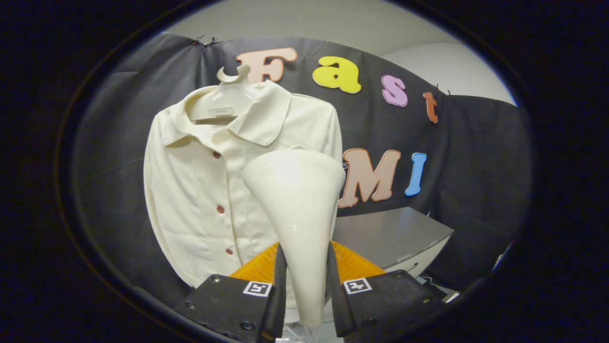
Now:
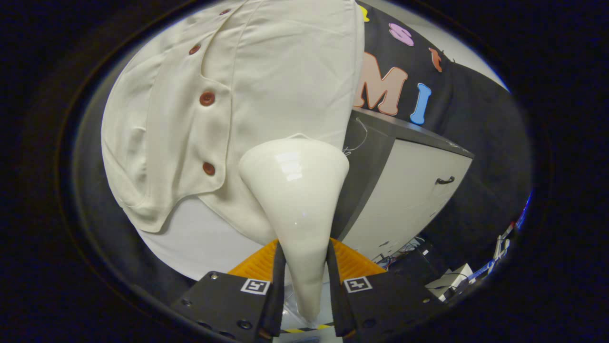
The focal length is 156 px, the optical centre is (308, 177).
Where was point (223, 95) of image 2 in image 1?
hidden
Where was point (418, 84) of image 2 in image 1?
[413, 155]
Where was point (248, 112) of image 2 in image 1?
hidden
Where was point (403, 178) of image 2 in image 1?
hidden
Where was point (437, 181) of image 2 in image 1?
hidden
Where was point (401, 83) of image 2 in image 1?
[394, 166]
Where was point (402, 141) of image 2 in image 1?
hidden
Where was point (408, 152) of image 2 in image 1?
hidden
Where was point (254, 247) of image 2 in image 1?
hidden
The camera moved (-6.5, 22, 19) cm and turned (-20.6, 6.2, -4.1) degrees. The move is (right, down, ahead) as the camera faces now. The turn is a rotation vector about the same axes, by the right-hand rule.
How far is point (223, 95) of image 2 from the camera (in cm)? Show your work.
Same point in image 1: hidden, so can't triangulate
Depth by eye ≈ 11.1 cm
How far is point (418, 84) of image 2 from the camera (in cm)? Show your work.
Same point in image 1: (413, 155)
Lens distortion: too large to triangulate
Depth by eye ≈ 52.0 cm
